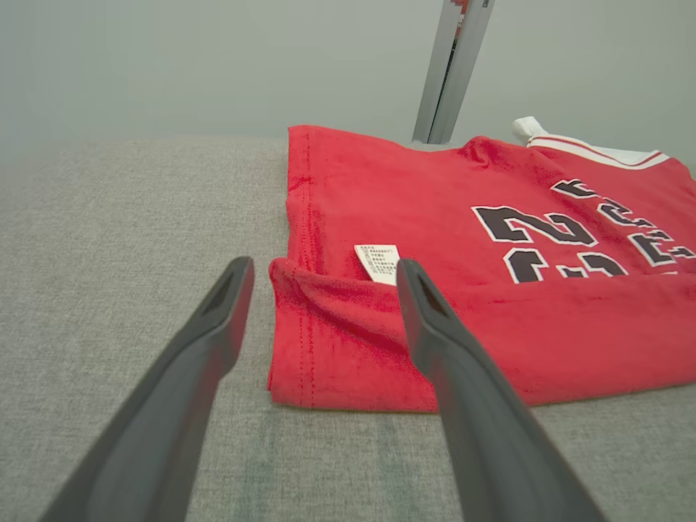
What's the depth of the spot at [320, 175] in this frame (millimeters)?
approx. 275 millimeters

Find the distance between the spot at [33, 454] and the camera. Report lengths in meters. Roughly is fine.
approx. 0.13 meters

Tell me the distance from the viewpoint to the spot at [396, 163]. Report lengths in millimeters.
approx. 296 millimeters

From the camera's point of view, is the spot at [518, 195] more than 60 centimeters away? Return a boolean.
false

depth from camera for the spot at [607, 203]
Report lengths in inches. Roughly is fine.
approx. 11 inches

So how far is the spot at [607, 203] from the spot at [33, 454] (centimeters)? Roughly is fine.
approx. 38 centimeters

